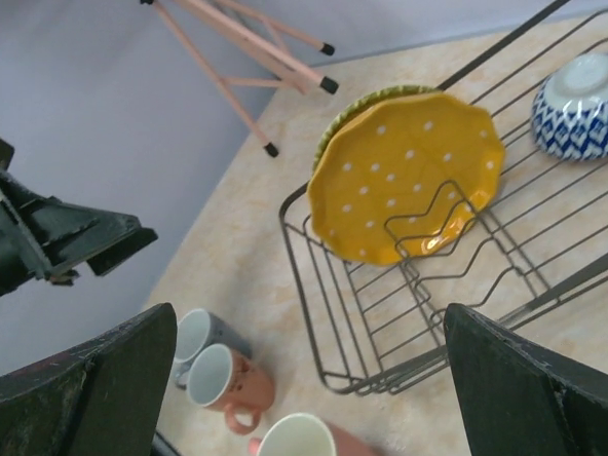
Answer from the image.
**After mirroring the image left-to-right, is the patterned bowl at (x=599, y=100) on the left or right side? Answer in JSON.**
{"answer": "left"}

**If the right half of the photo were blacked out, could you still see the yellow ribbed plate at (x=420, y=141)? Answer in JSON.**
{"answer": "no"}

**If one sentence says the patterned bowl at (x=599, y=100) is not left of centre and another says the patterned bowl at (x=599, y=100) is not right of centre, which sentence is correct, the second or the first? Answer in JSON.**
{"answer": "the first"}

